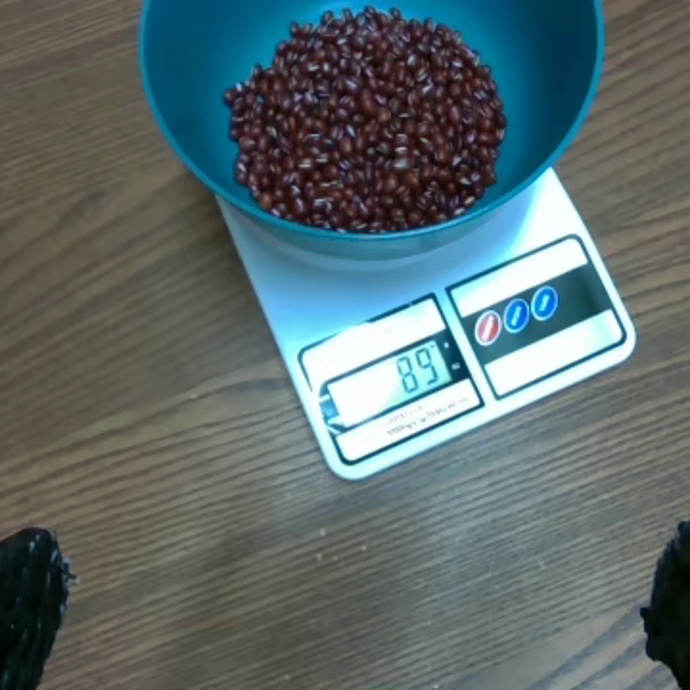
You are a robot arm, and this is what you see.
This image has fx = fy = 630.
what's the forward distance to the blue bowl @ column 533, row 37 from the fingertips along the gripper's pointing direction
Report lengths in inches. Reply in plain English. Along where the gripper points, the separation between its tips and the blue bowl @ column 533, row 37 is 8.8 in.
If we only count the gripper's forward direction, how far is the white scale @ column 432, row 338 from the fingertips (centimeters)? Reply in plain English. For the fingertips to be even with the white scale @ column 432, row 338, the arm must advance 18.4 cm.
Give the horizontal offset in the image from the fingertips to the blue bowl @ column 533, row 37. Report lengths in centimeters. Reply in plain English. Lining my fingers up with the blue bowl @ column 533, row 37 takes a sideways move of 7.0 cm to the right.
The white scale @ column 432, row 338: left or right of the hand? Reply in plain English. From the hand's current position, the white scale @ column 432, row 338 is to the right.
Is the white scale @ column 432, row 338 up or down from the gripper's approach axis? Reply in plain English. In gripper coordinates, pointing straight at the white scale @ column 432, row 338 requires the gripper to move down.
